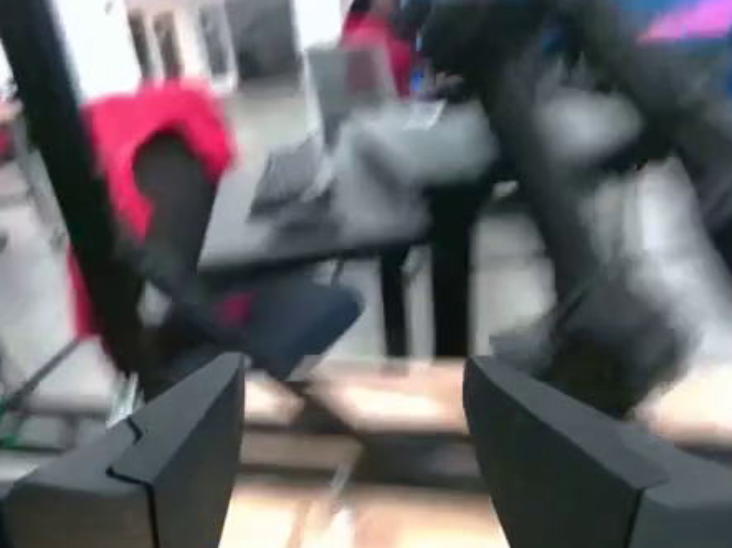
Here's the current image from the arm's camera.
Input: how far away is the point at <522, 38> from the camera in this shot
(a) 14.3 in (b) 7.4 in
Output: a
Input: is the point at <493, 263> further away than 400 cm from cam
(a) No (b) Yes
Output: a
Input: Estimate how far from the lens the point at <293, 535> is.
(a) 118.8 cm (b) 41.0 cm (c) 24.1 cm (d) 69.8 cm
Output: b
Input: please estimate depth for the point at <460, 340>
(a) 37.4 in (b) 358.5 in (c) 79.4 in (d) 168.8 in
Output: a
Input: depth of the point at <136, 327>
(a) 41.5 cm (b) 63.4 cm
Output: a
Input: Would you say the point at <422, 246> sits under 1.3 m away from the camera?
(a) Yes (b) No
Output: a
